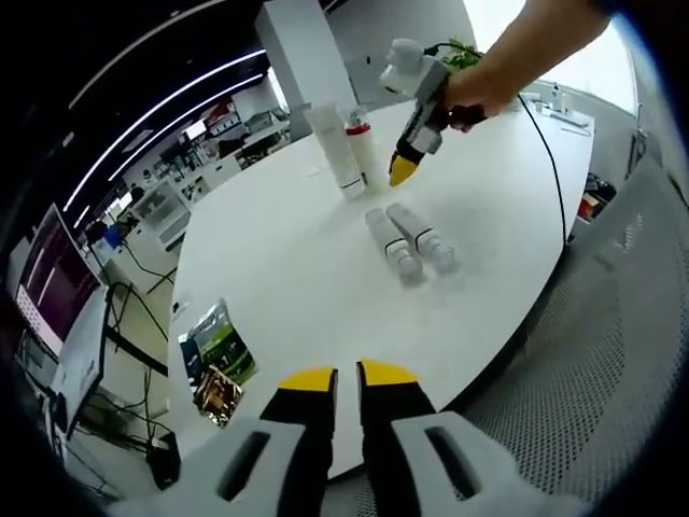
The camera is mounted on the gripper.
1. How far back from the lens is point (262, 298)? Answer in a sentence.
The distance between the camera and point (262, 298) comes out to 0.305m.
2. At what distance from the camera does point (325, 267) appear? Tell me briefly.
The depth at point (325, 267) is 0.311m.
3. Point (511, 209) — depth? Tell me briefly.
Point (511, 209) lies at roughly 0.280m from the camera.
4. Quick one: how much further out is point (168, 312) than point (360, 165)? Tell me briefly.
Relative to point (360, 165), point (168, 312) is further back by 1.174m.
5. Between point (374, 358) and point (266, 325), which is nearer the lens? Answer in a sentence.
Between point (266, 325) and point (374, 358), the one more in the foreground is point (374, 358).
